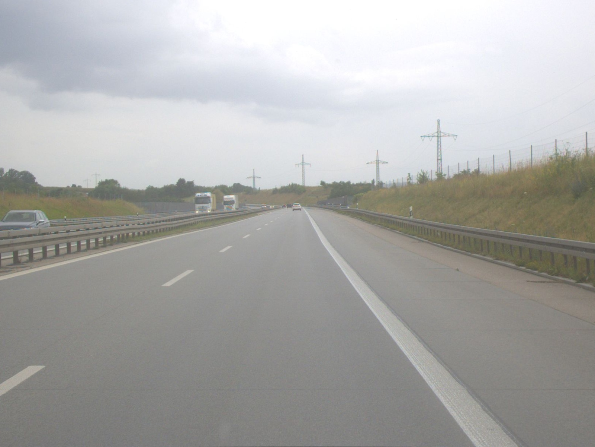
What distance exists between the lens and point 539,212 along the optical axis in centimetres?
4188

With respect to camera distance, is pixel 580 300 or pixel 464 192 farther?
pixel 464 192

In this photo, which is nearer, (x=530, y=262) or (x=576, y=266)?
(x=576, y=266)

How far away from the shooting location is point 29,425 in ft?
29.1

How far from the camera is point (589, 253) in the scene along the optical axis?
81.1ft

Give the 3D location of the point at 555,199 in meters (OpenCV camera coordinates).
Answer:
(8.79, -0.82, 43.44)

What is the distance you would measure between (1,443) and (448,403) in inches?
135

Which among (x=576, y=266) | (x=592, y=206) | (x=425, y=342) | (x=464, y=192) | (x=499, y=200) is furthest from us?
(x=464, y=192)

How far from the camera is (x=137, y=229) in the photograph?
53.5 m

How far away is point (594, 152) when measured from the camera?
4361cm

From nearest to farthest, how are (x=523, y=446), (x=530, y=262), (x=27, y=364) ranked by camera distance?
(x=523, y=446) < (x=27, y=364) < (x=530, y=262)

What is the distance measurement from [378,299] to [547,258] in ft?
36.3

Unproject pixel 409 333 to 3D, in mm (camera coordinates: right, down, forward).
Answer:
(1332, 1297, 15072)

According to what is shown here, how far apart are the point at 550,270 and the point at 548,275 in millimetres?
106

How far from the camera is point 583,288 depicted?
76.2 ft

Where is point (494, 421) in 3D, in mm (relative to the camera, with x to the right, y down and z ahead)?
(1392, 1390, 9018)

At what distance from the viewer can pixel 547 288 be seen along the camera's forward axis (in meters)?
23.3

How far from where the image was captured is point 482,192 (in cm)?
6426

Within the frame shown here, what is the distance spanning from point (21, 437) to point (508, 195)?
48109 millimetres

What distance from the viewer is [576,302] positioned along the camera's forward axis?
20128 mm

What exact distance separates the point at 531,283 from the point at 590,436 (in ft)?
53.9

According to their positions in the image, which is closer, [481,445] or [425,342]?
[481,445]

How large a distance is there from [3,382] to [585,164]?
34.0m
